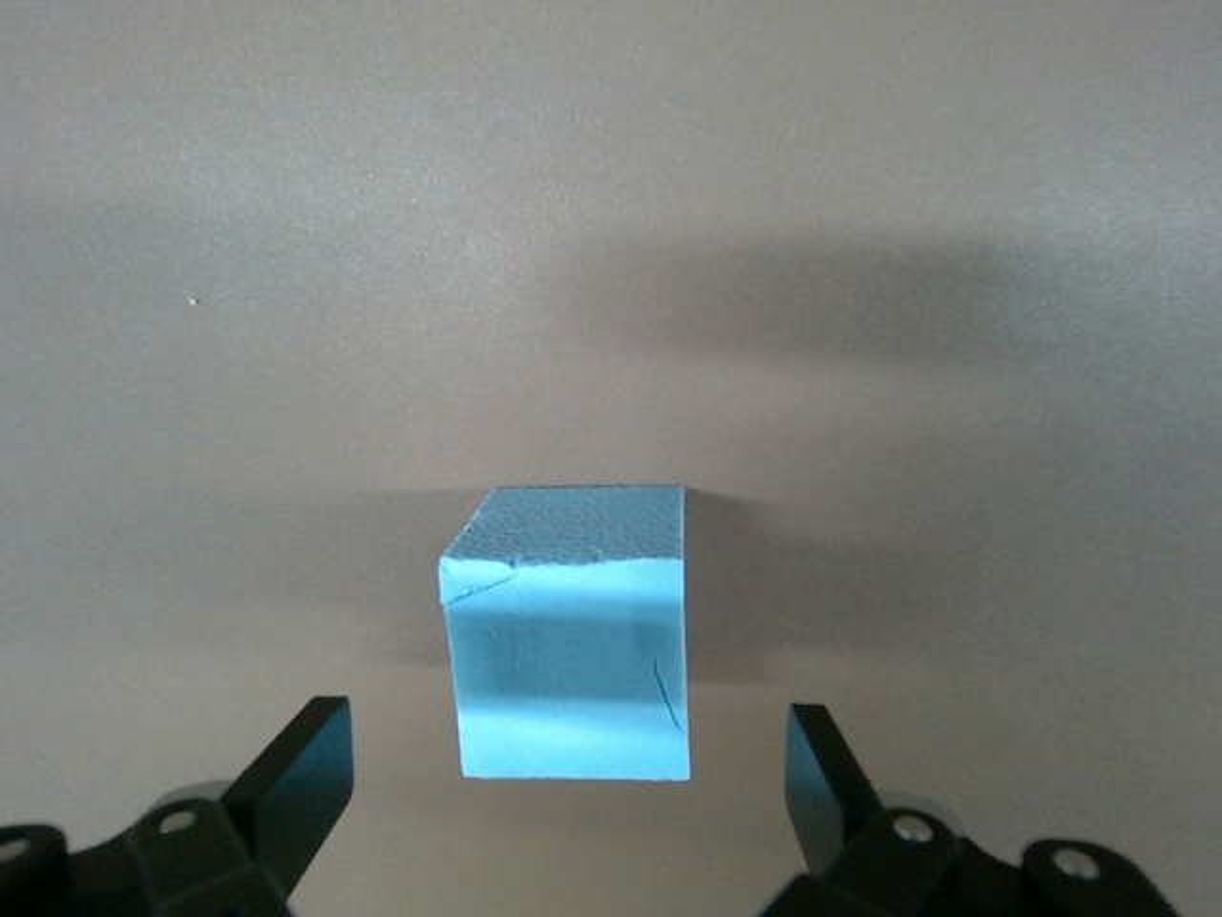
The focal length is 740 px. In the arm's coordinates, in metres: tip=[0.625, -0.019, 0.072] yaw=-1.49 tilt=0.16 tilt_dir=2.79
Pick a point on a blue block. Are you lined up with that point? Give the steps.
Blue block: pixel (566, 639)
Where the gripper would land: (580, 699)
Offset right in the image ~ -0.004 m
Offset up in the image ~ 0.016 m
Image right, in the arm's axes = (cos(yaw), sin(yaw)) = (cos(-1.49), sin(-1.49)) = (0.081, -0.997)
Image up, in the arm's axes = (-sin(yaw), cos(yaw)) = (0.997, 0.081)
Move = offset right * image right + offset up * image up = -0.004 * (0.081, -0.997) + 0.016 * (0.997, 0.081) = (0.016, 0.005) m
New position = tip + move = (0.625, -0.019) + (0.016, 0.005) = (0.641, -0.014) m
Length of the move = sqrt(0.016**2 + 0.005**2) = 0.017 m
Lined up (within 0.02 m)? 0.017 < 0.02, so yes
